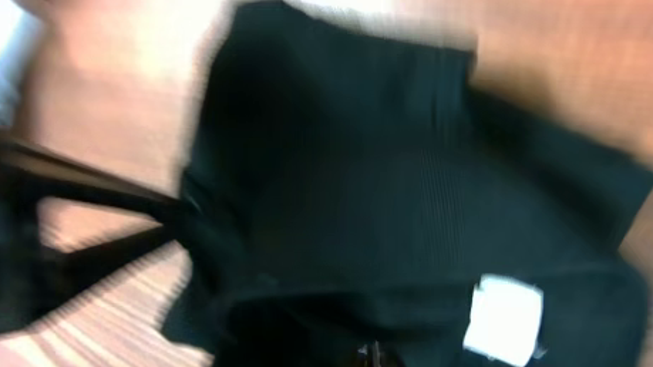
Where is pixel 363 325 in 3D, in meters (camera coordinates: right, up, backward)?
(0.021, -0.076, -0.246)

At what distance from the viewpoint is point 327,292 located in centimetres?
25.3

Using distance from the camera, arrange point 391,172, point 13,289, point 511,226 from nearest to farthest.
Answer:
point 13,289
point 511,226
point 391,172

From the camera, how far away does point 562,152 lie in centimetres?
19.5

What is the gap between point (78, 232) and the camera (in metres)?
0.389

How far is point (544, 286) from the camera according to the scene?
19.9 centimetres

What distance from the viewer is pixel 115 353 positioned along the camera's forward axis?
372 mm

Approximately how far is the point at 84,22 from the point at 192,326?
0.807 ft

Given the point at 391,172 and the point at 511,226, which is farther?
the point at 391,172

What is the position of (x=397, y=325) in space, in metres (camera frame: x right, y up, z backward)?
(0.038, -0.074, -0.236)

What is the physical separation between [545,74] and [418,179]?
0.249ft

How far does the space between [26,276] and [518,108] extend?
8.32 inches

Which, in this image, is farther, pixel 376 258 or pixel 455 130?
pixel 376 258

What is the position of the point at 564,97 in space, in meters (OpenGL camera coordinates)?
(0.105, 0.038, -0.196)

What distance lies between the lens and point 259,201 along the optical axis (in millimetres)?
283

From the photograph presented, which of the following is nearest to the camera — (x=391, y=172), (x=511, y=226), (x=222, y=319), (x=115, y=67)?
(x=511, y=226)

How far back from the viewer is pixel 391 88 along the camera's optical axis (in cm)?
23.7

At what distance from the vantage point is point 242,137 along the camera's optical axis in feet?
0.950

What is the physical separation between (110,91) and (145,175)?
72mm

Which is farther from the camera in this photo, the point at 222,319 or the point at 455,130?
the point at 222,319

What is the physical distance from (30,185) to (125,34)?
0.210m

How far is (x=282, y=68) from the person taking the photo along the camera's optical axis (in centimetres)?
27.3

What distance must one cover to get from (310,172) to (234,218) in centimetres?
6.1
